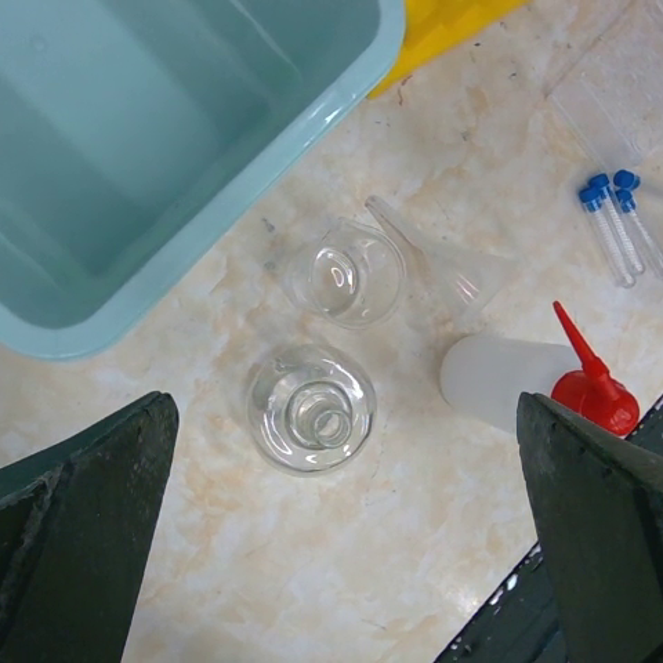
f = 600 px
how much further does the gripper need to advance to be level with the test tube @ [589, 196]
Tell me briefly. About 28.0 centimeters, forward only.
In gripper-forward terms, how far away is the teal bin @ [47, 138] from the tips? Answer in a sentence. That'd be 22.3 centimeters.
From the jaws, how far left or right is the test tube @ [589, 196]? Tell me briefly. 18.1 centimeters right, approximately.
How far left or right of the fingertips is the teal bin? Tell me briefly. Something like 17.1 centimeters left.
